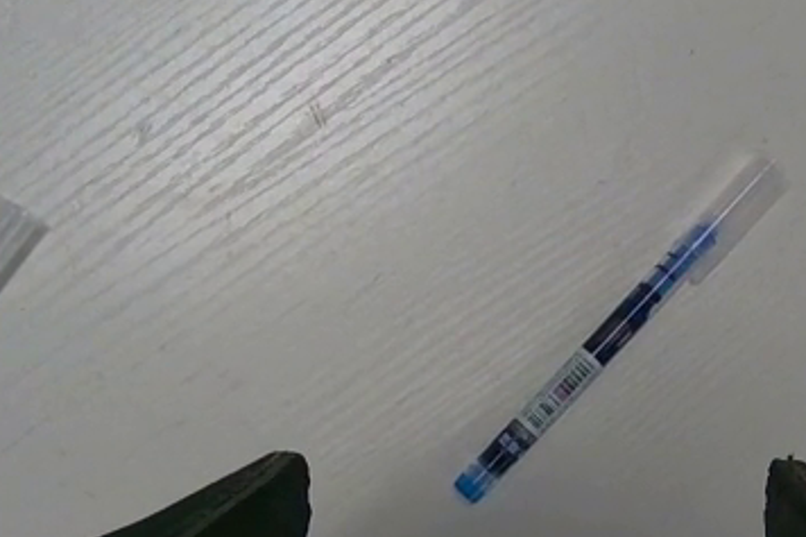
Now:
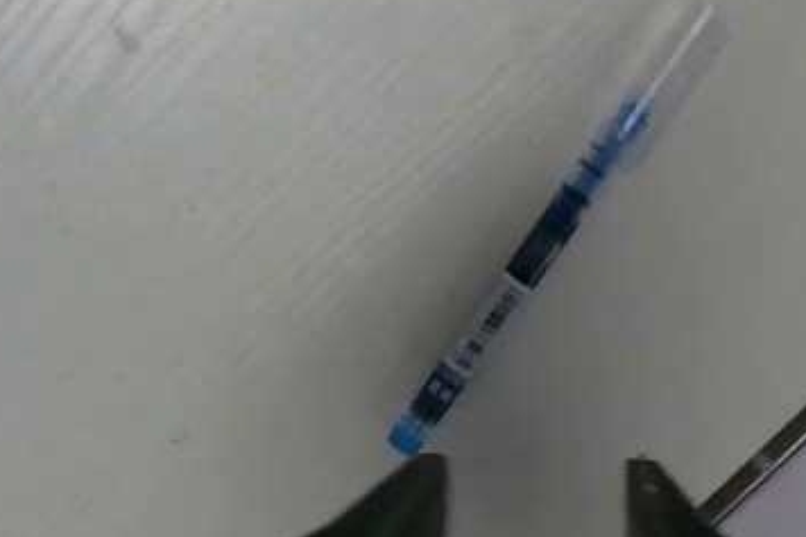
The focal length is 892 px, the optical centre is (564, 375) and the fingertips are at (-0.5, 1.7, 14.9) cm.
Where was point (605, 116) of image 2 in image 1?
[681, 233]
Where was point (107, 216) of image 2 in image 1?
[265, 244]
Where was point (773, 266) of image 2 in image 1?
out of view
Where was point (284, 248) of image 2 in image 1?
[401, 297]
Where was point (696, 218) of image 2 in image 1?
[746, 332]
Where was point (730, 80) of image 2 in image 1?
[783, 222]
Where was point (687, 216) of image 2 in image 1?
[739, 329]
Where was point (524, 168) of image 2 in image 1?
[609, 265]
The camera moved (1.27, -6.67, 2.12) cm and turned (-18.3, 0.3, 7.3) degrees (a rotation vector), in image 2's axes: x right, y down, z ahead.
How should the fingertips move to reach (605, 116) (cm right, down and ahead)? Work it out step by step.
In image 1: (681, 233)
Lens distortion: small
Without the rotation = (681, 233) rotated by (18.3, -0.3, -7.3) degrees = (649, -101)
Disparity in y = -101 - 116 = -217 px
Pixels from centre = -101 - 375 = -476 px
Depth = (focal length * move down - pixels from centre * move ahead) / disparity = (892 * (-6.67) - (-476) * 2.12) / (-217) = (-5949.64 - (-1009.12)) / (-217) = -4940.52 / (-217) = 22.8 cm
Right of the camera = (x - centre x) * depth / focal length = (605 - 564) * 22.8 / 892 = 1.0 cm
Down from the camera = (y - centre y) * depth / focal length = (116 - 375) * 22.8 / 892 = -6.6 cm
From the fingertips = (right, down, depth) - fingertips = (1.0, -6.6, 22.8) - (-0.5, 1.7, 14.9) = (1.5, -8.3, 7.9) cm
Would closing now pinch that exact spot? no
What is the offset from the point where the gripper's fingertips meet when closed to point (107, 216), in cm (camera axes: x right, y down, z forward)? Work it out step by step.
In image 1: (265, 244)
Lens distortion: small
Without the rotation = (265, 244) rotated by (18.3, -0.3, -7.3) degrees = (195, -27)
Disparity in y = -27 - 216 = -243 px
Pixels from centre = -27 - 375 = -402 px
Depth = (focal length * move down - pixels from centre * move ahead) / disparity = (892 * (-6.67) - (-402) * 2.12) / (-243) = (-5949.64 - (-852.24)) / (-243) = -5097.4 / (-243) = 21.0 cm
Right of the camera: about -10.9 cm
Down from the camera: about -3.8 cm
From the fingertips = (right, down, depth) - fingertips = (-10.9, -3.8, 21.0) - (-0.5, 1.7, 14.9) = (-10.4, -5.5, 6.1) cm
Would closing now pinch that exact spot? no
